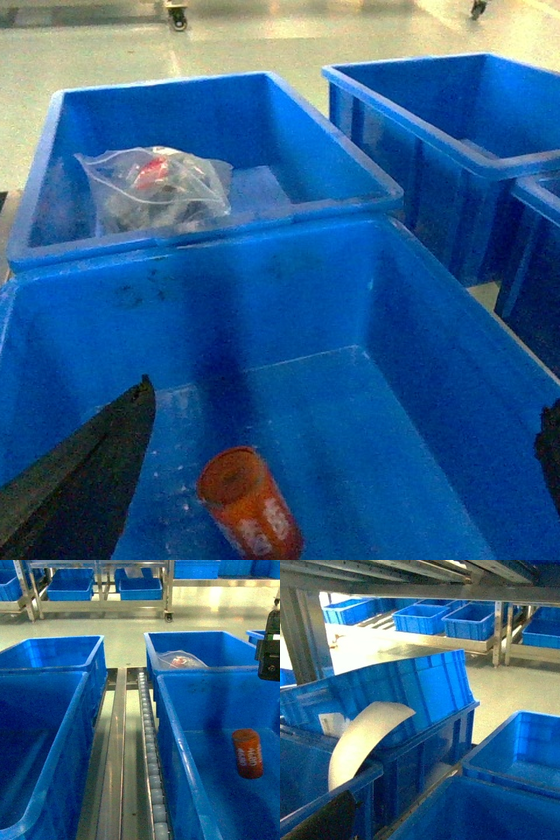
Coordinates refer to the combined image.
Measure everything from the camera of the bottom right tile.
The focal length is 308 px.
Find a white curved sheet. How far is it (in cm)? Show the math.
Position in the image: (367, 739)
Opposite edges: (328, 774), (397, 702)
Span in the image = sqrt((397 - 328)**2 + (774 - 702)**2) = 100 px
True span ~ 17.0 cm
Depth = focal length * true span / span in the image = 308 * 17.0 / 100 = 52.4 cm
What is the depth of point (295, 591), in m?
0.780
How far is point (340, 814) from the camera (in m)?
0.088
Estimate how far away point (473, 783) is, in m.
0.488
